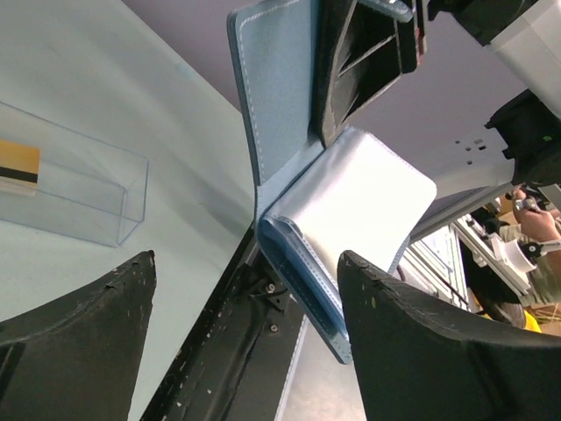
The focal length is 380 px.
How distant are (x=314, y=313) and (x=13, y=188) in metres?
0.352

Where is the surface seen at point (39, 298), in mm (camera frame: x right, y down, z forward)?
(-226, 83, 333)

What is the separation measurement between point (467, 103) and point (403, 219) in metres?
0.606

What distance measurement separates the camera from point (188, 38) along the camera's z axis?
752mm

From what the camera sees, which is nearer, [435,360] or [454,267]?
[435,360]

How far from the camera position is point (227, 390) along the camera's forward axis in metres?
0.412

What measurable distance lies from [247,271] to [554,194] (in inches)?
28.85

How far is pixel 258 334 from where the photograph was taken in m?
0.482

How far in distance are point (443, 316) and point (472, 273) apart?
1.505 meters

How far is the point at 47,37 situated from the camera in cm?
51.9

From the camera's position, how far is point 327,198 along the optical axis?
175 mm

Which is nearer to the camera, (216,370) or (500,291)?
(216,370)

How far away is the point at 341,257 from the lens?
0.470ft

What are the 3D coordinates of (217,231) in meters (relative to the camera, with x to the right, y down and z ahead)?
(-0.091, 0.030, 0.539)

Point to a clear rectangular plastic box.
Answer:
(94, 207)

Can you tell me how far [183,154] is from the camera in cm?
57.8

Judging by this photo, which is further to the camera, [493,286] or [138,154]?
[493,286]

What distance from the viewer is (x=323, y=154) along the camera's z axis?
19.2 cm
